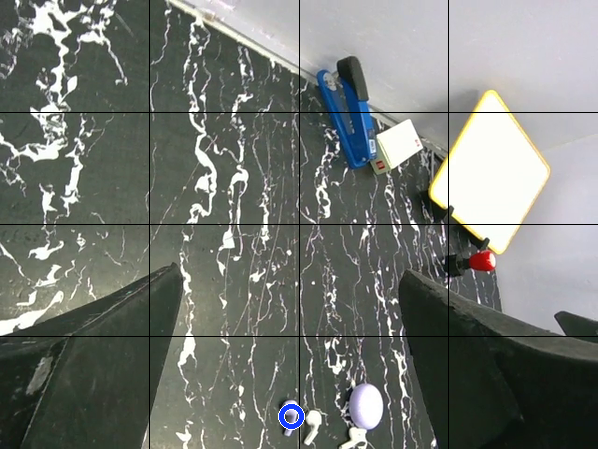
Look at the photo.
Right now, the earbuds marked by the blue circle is 10.7 inches from the gripper tips.
